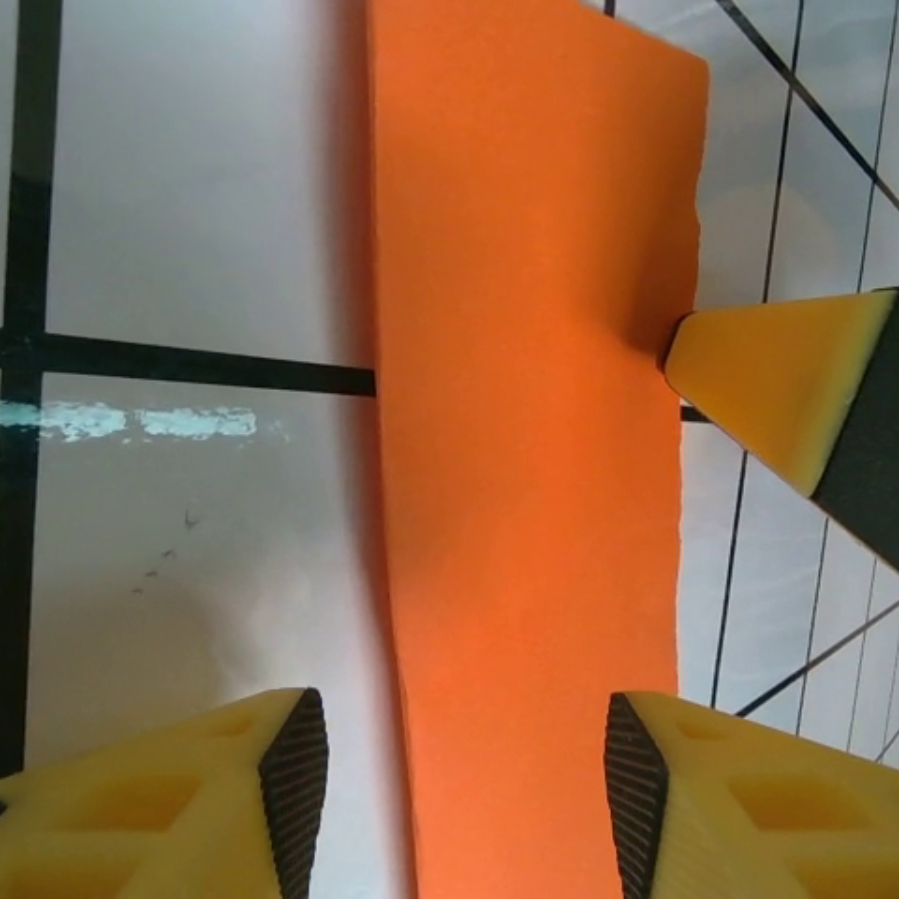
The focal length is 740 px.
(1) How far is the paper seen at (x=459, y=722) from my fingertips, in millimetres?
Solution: Close to 42 millimetres.
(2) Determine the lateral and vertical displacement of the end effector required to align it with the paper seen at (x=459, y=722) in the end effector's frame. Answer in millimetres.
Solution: The gripper should go 1 millimetre to the left and 30 millimetres down.
